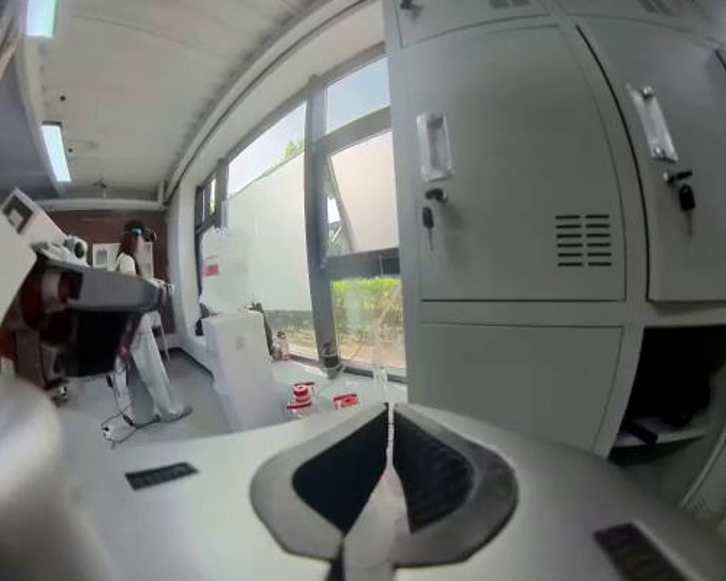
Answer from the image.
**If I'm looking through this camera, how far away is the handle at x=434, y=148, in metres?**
0.257 m.

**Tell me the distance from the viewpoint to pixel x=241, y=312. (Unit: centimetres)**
116.0 cm.

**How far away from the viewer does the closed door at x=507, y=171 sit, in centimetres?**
20.8 cm.

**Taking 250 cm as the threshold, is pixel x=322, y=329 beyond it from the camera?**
No.

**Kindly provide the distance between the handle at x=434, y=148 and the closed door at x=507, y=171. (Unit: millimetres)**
104 mm.

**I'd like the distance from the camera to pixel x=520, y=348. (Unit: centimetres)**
21.9 cm.

